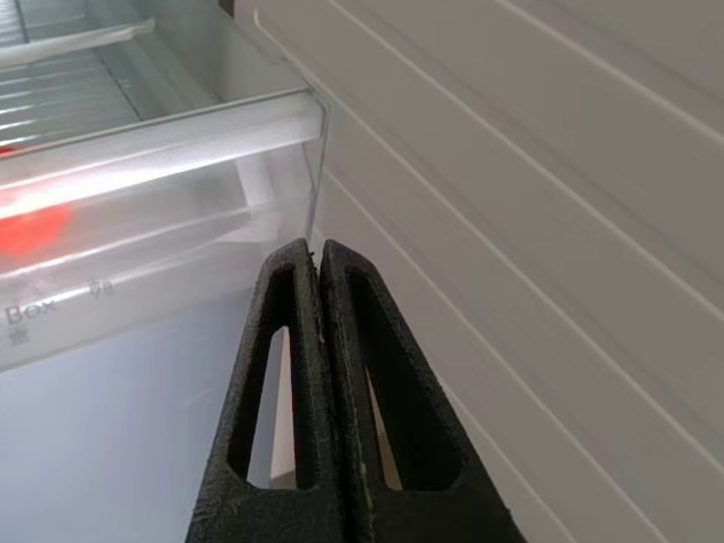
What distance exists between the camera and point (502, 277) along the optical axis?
358 mm

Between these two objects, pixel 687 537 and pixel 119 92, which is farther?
pixel 119 92

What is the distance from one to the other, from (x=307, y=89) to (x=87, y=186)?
0.474ft

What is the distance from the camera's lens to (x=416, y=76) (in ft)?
1.176

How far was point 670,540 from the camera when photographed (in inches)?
12.74

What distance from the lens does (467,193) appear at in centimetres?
35.8

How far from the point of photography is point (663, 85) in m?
0.264

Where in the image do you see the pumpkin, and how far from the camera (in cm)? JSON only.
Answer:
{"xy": [16, 226], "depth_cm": 42.0}

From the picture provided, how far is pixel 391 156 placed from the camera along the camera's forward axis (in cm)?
39.5

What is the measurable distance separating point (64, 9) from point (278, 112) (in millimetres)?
345

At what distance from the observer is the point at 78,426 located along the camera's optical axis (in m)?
0.795

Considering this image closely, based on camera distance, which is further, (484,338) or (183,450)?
(183,450)

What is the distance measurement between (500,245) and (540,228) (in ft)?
0.088

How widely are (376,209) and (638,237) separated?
6.50 inches

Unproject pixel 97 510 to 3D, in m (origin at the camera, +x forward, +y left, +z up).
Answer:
(0.924, 0.348, -0.314)

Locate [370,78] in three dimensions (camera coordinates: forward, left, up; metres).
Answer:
(0.389, -0.002, 0.100)

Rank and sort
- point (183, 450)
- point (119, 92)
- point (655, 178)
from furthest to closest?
1. point (183, 450)
2. point (119, 92)
3. point (655, 178)

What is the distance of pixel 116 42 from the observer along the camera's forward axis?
639 millimetres
